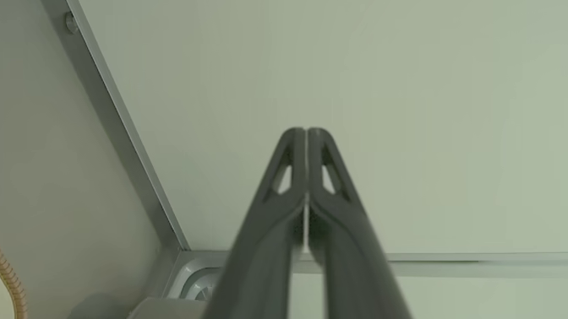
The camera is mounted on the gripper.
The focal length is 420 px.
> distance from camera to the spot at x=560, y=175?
The camera is 66.4 cm from the spot at x=560, y=175.
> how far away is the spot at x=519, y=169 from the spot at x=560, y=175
Approximately 6.7 cm.
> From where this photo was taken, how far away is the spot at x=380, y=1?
It's about 54.4 cm away.
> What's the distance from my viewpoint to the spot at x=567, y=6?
The spot at x=567, y=6 sits about 49.8 cm away.
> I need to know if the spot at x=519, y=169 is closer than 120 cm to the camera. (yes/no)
Yes.
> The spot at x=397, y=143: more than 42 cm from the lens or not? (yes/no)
Yes.
